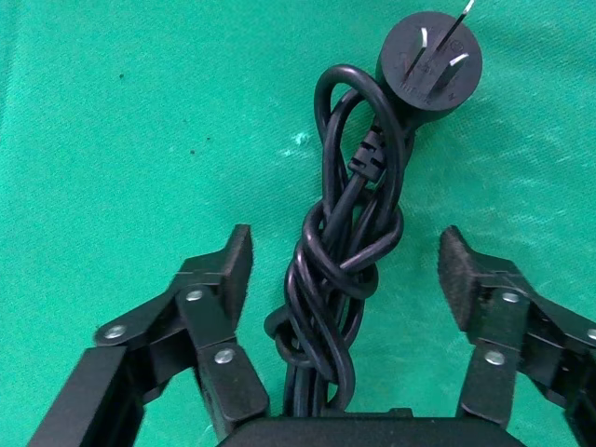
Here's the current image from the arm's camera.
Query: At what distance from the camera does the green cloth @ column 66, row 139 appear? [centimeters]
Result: approximately 18 centimeters
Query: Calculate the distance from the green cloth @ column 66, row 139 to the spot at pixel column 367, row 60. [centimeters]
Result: approximately 14 centimeters
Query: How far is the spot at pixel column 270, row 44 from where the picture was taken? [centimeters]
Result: approximately 17 centimeters
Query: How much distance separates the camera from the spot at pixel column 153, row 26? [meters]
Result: approximately 0.17 meters
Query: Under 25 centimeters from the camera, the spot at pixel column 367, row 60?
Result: yes
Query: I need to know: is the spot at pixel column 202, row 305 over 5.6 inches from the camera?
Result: no
